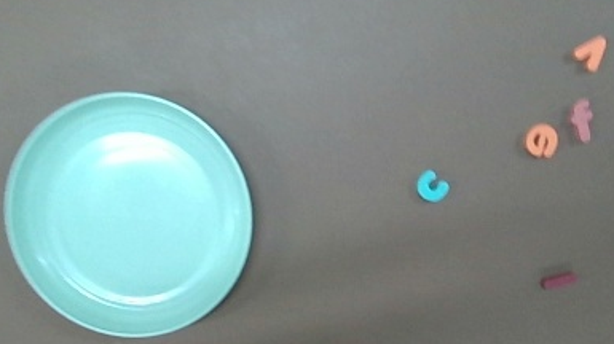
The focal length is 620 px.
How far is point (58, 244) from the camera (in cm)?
51.5
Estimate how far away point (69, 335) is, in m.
0.539
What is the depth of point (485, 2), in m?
0.486
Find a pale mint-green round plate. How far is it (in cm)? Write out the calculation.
Location: (128, 199)
Opposite edges: (5, 215), (251, 215)
Size in pixels = 251 - 5 = 246 px
True size ≈ 19.7 cm
Depth = focal length · true size / size in pixels = 620 · 19.7 / 246 = 49.7 cm
